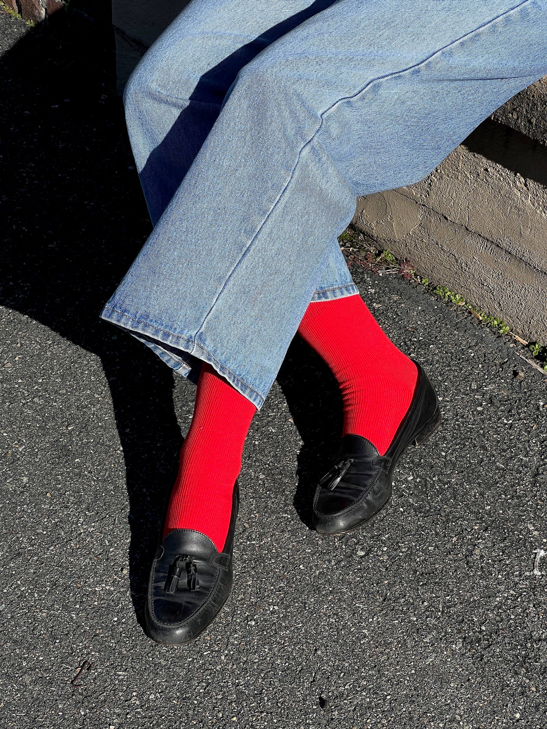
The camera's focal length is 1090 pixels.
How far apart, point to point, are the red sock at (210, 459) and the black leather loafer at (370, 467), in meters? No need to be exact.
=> 0.2
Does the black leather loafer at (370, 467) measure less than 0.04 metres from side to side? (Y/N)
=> N.
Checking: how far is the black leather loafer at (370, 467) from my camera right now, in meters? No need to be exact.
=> 1.3
